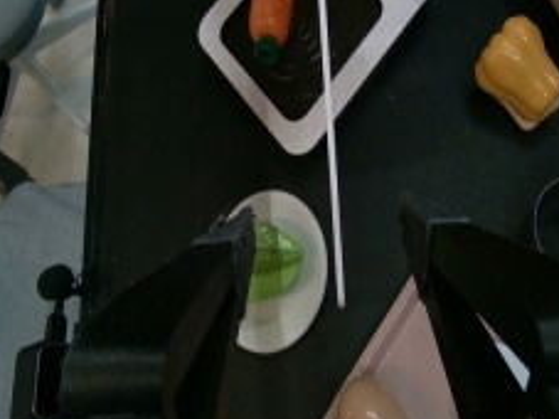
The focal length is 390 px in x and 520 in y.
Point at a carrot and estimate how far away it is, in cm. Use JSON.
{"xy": [272, 1], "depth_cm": 29.8}
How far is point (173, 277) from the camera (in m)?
0.094
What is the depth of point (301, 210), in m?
0.302
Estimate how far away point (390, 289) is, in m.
0.276
